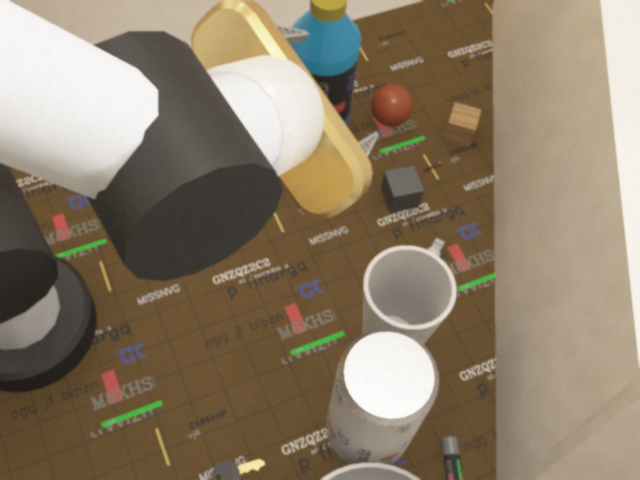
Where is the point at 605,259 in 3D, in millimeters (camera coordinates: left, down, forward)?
(-156, 11, 427)

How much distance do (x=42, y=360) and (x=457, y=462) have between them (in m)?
0.320

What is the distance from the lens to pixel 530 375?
0.541 meters

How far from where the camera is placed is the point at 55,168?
33.5 cm

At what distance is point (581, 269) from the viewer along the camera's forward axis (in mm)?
463

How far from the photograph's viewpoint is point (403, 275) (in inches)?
23.79

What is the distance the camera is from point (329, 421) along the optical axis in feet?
1.891

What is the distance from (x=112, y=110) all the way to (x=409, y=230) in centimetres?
40.7

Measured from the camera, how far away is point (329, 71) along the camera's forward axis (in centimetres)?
66.6

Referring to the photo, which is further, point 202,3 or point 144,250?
point 202,3

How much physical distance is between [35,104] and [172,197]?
0.066m

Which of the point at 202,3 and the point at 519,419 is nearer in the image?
the point at 519,419

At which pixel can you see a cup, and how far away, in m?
[407,292], 0.622 m

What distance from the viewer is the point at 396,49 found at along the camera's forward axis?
80.9 cm

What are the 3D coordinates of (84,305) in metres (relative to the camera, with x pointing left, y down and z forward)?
(0.183, 0.051, 0.610)

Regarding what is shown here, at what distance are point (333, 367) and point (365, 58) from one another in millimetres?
335

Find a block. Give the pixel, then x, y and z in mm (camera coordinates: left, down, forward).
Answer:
(402, 189), at (-73, -44, 690)

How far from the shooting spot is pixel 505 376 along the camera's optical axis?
60.8cm

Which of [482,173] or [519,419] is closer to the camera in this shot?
[519,419]
